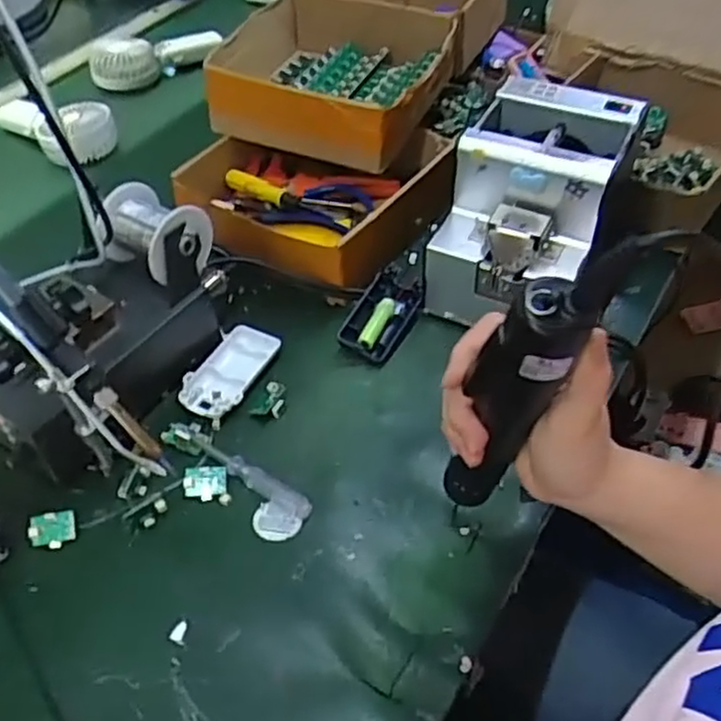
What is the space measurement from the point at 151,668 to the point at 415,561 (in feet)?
0.599

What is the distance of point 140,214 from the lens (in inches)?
22.43

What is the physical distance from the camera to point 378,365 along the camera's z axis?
618 mm

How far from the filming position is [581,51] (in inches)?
34.27

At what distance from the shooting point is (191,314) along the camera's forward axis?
0.602 metres

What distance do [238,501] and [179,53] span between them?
2.371ft

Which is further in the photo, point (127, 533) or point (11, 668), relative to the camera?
point (127, 533)

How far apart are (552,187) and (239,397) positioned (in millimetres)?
298

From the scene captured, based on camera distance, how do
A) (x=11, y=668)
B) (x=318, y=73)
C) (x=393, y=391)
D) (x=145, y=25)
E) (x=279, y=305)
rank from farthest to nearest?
1. (x=145, y=25)
2. (x=318, y=73)
3. (x=279, y=305)
4. (x=393, y=391)
5. (x=11, y=668)

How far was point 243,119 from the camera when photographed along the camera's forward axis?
0.714 meters

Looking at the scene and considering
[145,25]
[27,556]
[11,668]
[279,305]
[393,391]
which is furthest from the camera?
[145,25]

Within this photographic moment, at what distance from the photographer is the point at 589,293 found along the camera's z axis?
0.322m

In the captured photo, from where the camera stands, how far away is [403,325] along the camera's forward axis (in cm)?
64.4

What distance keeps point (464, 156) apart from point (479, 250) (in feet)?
0.256

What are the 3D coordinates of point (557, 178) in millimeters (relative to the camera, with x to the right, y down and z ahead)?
(153, -142, 569)

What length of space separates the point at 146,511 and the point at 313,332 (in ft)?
0.700

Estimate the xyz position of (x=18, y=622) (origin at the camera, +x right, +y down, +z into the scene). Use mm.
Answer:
(-226, 173, 484)

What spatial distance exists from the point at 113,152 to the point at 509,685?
2.391ft

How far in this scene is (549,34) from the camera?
87.9 centimetres

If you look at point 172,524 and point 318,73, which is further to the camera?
point 318,73

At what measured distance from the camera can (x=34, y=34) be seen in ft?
3.946

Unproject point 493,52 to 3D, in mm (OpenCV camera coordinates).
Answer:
(161, -371, 882)

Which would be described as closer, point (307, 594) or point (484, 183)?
point (307, 594)
